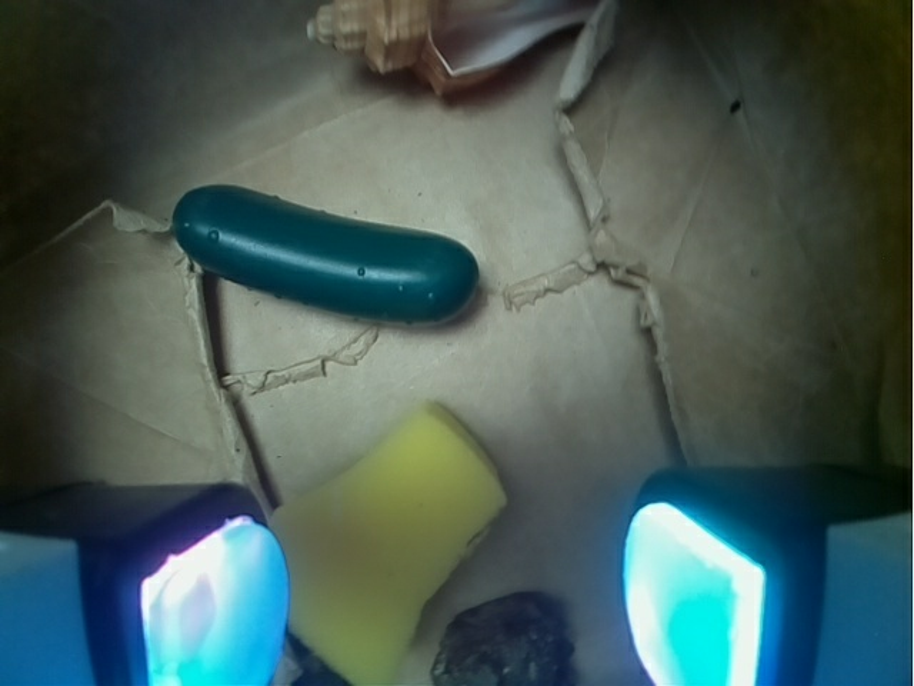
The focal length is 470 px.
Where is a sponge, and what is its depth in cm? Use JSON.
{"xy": [373, 542], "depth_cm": 9.6}
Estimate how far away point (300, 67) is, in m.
0.126
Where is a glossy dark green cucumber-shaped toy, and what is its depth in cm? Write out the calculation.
Location: (363, 270)
Endpoints: (173, 222), (471, 294)
Size in pixels = sqrt((471 - 173)**2 + (294 - 222)**2) = 307 px
Actual size ~ 7.0 cm
Distance = focal length * actual size / size in pixels = 470 * 7.0 / 307 = 10.7 cm
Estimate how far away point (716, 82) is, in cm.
11.8
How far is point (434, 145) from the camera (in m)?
0.125
